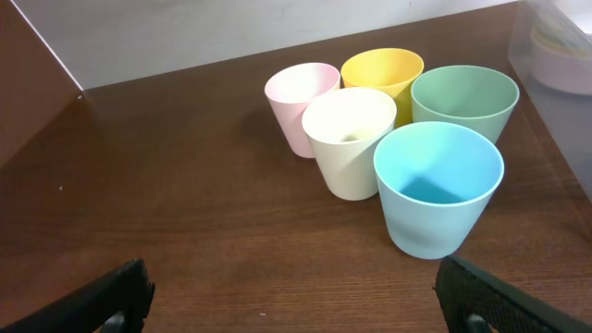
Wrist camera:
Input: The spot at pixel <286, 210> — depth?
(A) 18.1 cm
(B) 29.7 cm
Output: B
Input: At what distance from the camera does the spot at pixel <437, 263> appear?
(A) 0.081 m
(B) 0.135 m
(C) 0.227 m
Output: C
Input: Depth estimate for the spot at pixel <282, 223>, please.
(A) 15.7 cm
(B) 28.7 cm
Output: B
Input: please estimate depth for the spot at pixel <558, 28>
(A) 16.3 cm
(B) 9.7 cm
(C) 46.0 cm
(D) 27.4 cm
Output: D
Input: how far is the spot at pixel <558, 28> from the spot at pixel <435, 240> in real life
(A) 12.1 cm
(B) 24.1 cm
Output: B
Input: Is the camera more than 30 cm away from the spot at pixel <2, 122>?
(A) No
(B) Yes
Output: B
